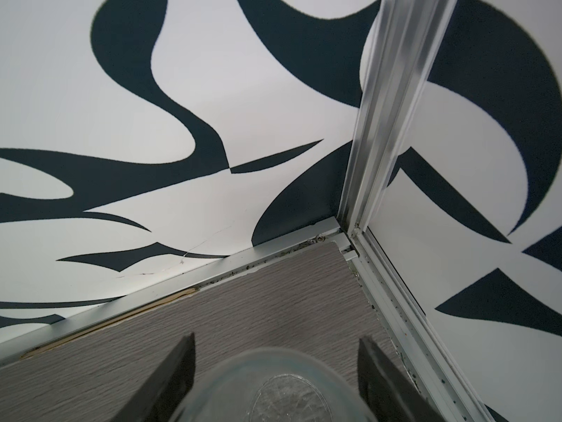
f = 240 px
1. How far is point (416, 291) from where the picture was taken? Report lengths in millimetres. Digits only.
298
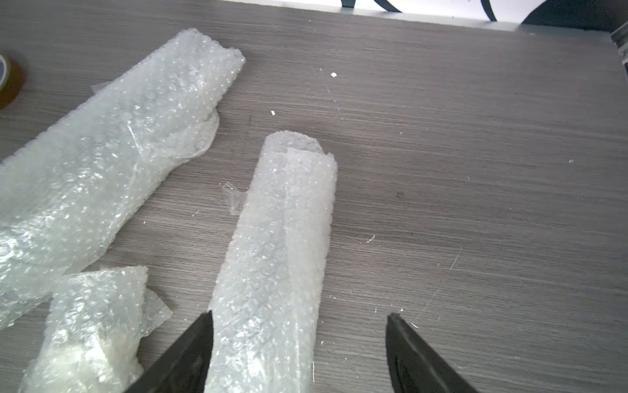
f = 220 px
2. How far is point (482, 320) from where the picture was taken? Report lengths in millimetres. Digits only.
220
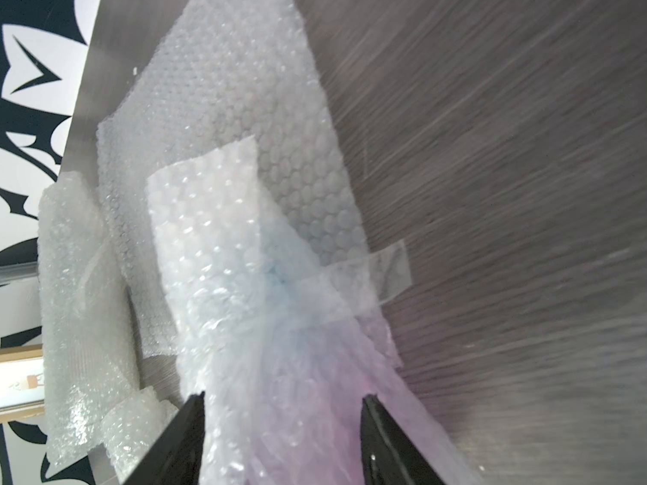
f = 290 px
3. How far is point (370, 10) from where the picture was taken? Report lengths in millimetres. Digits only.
138
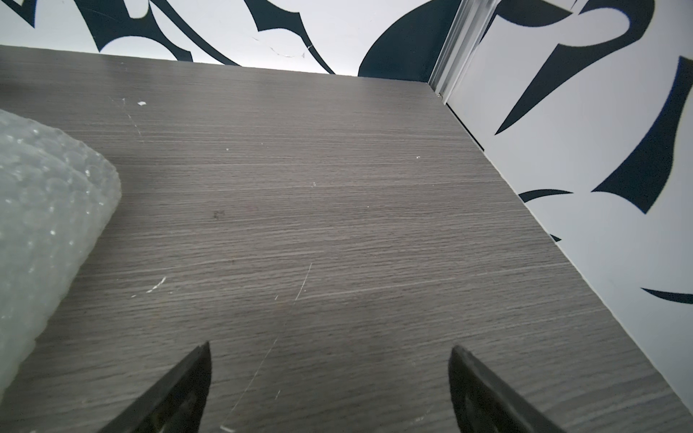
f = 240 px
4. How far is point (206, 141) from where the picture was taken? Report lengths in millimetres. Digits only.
243
